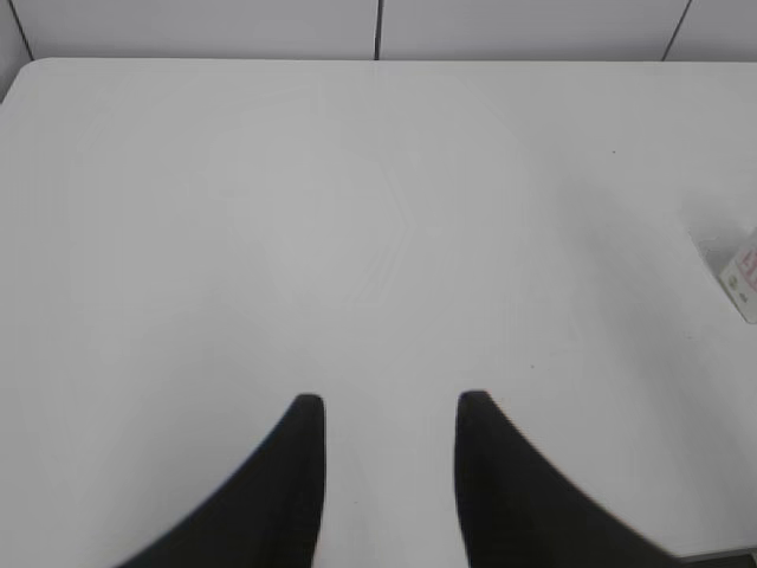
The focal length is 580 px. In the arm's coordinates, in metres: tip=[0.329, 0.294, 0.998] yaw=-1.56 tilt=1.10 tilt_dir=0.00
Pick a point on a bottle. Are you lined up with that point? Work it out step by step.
Bottle: at (743, 273)
Where the gripper would land if lowered straight down: below the image
Gap right in the image ≈ 0.277 m
Gap up in the image ≈ 0.243 m
Image right, in the arm's axes = (cos(yaw), sin(yaw)) = (cos(-1.56), sin(-1.56)) = (0.011, -1.000)
Image up, in the arm's axes = (-sin(yaw), cos(yaw)) = (1.000, 0.011)
Move = gap right * image right + gap up * image up = 0.277 * (0.011, -1.000) + 0.243 * (1.000, 0.011) = (0.246, -0.274) m
New position = tip + move = (0.329, 0.294) + (0.246, -0.274) = (0.575, 0.020) m
Distance to move = sqrt(0.246^2 + (-0.274)^2) = 0.368 m
Lined up (within 0.02 m)? 0.368 >= 0.02, so no
